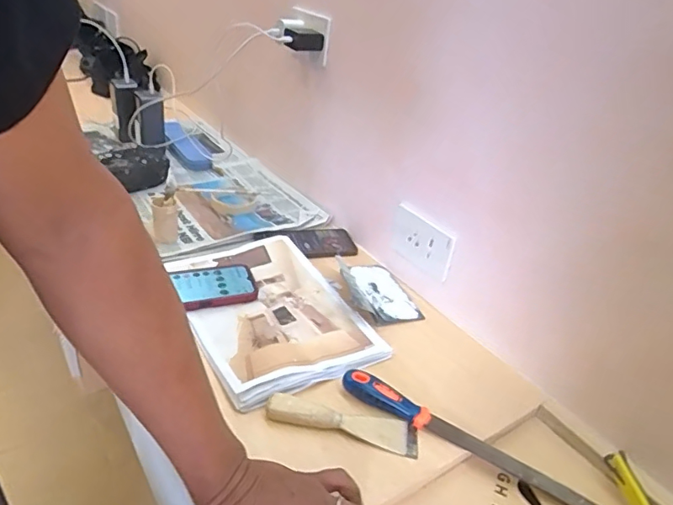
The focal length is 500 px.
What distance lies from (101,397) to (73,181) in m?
1.519

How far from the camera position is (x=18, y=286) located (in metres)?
1.686

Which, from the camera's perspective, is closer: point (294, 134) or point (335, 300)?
point (335, 300)

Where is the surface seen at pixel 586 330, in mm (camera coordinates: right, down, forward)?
(321, 100, 642)

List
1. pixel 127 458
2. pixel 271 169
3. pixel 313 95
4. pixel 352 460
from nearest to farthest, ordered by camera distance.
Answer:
pixel 352 460 → pixel 313 95 → pixel 271 169 → pixel 127 458

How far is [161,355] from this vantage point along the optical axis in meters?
0.370

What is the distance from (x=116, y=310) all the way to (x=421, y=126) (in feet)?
1.735

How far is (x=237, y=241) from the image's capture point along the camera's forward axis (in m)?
0.832

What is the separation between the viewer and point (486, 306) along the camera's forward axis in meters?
0.726

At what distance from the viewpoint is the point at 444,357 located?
668 mm

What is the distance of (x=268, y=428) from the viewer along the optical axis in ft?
1.754

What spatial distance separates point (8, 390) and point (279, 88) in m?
1.246

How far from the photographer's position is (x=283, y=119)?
1.045 metres

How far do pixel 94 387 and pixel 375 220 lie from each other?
1246mm

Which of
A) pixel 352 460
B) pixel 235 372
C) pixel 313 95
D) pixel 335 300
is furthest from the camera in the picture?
pixel 313 95

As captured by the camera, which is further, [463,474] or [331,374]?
[331,374]

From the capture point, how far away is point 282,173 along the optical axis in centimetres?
104.9

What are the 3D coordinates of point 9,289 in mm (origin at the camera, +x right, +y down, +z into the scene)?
(-1089, 125, 1670)

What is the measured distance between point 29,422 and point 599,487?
1547 millimetres

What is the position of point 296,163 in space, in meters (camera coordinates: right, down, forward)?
(-0.081, -0.179, 1.011)

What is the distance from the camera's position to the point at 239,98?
1.157m

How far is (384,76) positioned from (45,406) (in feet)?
4.704

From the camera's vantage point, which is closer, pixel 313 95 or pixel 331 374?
pixel 331 374
